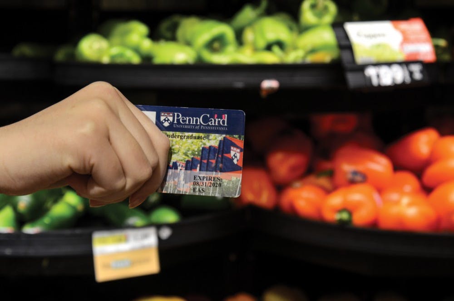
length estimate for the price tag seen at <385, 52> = 11 centimeters.
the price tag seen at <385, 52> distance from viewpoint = 97 centimeters.
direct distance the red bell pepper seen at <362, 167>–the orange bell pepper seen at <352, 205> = 7 centimeters.
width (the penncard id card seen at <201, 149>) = 8 centimeters.
